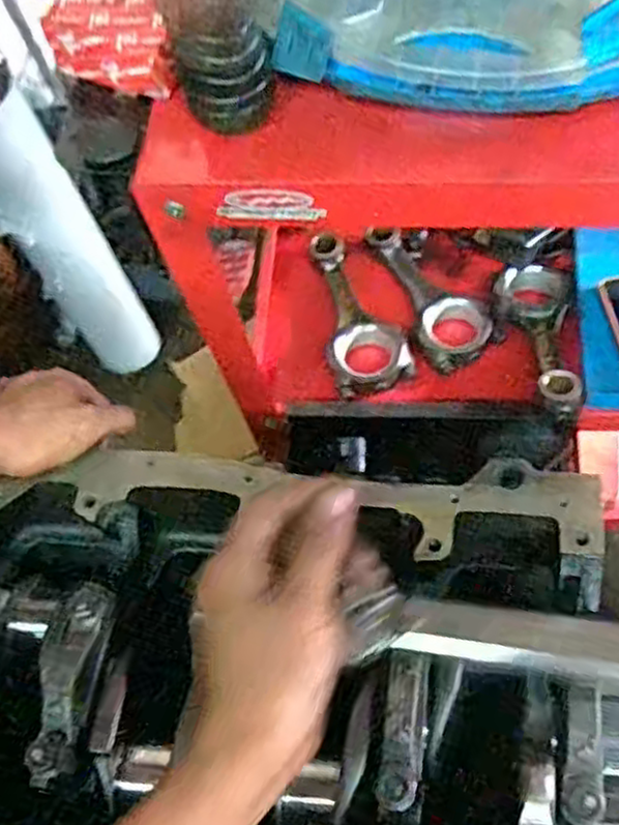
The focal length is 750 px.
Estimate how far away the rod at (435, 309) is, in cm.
84.1
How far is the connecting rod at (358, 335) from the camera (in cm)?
82.8
